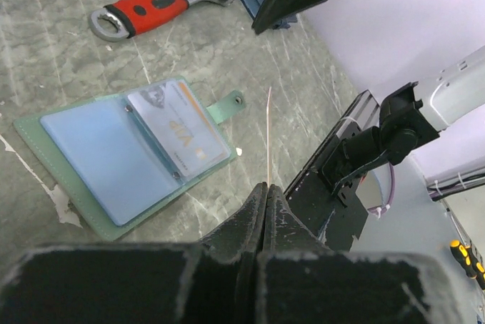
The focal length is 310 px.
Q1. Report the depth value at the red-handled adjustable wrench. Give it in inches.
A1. 12.3 inches.

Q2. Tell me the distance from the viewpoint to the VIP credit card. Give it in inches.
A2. 11.2 inches.

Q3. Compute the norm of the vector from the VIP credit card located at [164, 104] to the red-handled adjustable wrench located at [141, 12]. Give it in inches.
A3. 4.3 inches.

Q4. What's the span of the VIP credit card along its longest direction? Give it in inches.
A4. 3.6 inches.

